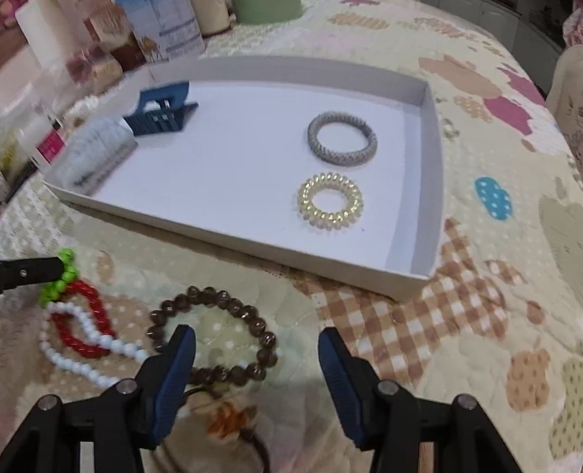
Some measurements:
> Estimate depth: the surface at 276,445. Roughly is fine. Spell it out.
twelve centimetres
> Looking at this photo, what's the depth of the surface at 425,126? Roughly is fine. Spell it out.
twenty-one centimetres
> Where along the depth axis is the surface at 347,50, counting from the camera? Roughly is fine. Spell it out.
thirty-two centimetres
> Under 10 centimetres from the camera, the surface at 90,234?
no
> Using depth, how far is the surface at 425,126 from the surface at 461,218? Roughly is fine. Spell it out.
nine centimetres
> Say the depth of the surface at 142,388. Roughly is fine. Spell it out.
seven centimetres
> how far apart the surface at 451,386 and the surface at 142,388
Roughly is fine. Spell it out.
fifteen centimetres
